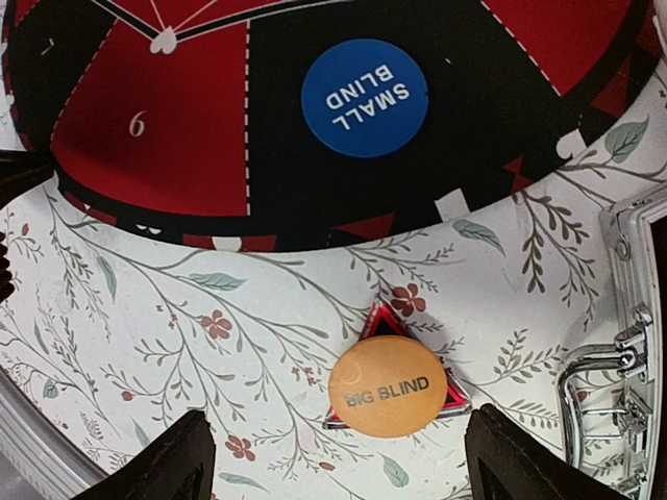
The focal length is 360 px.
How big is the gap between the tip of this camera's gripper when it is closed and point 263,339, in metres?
0.07

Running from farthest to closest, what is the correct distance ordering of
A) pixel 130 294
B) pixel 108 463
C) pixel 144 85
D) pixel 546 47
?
pixel 108 463 > pixel 130 294 > pixel 144 85 > pixel 546 47

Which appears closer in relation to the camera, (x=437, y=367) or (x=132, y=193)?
(x=437, y=367)

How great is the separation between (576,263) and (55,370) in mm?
321

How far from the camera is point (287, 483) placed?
0.548 feet

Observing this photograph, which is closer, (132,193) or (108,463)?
(132,193)

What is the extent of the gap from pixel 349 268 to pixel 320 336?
0.03 meters

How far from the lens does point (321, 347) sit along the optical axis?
0.15 meters

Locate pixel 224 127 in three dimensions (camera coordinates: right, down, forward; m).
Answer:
(-0.047, -0.051, 0.141)

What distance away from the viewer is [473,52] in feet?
0.39

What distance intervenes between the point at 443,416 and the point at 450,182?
0.10 metres

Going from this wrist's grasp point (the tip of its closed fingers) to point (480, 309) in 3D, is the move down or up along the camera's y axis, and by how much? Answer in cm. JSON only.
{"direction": "up", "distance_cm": 2.7}

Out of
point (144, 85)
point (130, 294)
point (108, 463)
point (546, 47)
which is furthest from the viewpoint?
point (108, 463)

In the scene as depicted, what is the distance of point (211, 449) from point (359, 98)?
133mm

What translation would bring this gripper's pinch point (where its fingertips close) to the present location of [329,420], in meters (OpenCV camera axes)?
(-0.004, 0.029, 0.061)

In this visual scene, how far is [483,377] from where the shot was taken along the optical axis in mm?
140

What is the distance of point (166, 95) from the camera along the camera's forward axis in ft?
0.47

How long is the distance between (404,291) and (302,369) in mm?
58

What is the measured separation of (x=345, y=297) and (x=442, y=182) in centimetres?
6.0

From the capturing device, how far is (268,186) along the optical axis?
141mm

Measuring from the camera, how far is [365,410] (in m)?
0.14

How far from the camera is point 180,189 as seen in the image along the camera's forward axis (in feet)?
0.49

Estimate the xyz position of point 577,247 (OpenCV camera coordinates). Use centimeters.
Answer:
(10.1, 0.0, 12.5)

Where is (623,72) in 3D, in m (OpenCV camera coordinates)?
(0.126, -0.077, 0.106)

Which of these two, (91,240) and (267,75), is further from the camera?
(91,240)

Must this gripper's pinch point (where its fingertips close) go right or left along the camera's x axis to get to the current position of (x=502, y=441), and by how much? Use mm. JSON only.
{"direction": "right", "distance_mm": 40}

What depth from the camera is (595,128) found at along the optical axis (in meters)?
0.11
